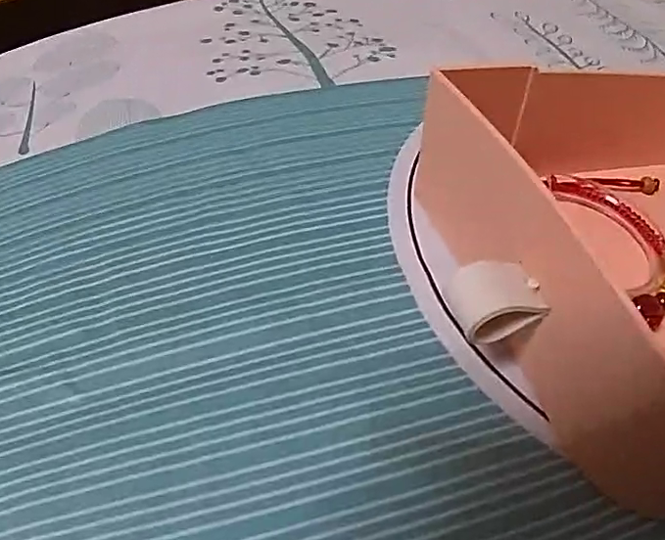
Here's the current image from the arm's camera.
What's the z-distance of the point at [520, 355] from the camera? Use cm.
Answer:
15.2
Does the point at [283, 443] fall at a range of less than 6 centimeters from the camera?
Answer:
no
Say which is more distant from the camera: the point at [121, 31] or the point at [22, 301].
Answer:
point at [121, 31]
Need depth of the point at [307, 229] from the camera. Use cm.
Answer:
18.9
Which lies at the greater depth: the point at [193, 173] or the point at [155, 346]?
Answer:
point at [193, 173]
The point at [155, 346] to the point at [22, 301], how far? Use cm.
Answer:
5.2
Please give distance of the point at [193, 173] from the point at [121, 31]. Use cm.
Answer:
14.8
